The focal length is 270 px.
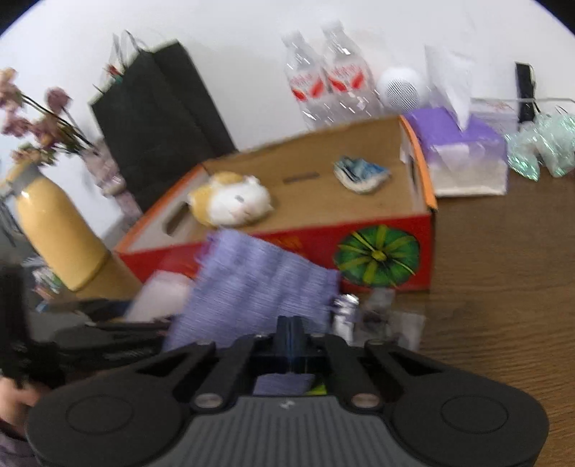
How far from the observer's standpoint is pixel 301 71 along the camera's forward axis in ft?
1.113

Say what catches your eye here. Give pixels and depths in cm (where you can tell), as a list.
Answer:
- yellow bottle [61, 230]
- purple tissue box [463, 150]: 20.7 cm
- purple cloth [258, 287]

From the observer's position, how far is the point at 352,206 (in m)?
0.286

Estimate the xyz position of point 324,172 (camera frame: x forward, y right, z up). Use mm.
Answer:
(373, 47, 123)

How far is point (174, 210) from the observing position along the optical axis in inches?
13.41

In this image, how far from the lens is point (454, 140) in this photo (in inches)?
8.06

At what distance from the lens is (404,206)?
0.823ft

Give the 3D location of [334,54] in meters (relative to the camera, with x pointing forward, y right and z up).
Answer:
(0.317, 0.065, 0.309)

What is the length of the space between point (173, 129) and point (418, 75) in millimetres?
403

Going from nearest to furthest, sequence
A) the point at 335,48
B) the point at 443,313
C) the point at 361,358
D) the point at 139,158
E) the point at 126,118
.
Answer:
1. the point at 361,358
2. the point at 443,313
3. the point at 335,48
4. the point at 126,118
5. the point at 139,158

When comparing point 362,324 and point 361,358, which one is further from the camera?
point 362,324

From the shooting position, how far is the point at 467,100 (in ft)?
0.606

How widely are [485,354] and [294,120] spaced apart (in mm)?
466

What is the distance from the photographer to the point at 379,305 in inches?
6.91

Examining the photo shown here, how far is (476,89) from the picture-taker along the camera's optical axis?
0.965 feet

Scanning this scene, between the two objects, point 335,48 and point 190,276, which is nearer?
point 190,276

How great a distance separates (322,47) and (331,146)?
0.562 ft

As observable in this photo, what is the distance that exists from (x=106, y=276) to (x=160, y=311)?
31.2 cm
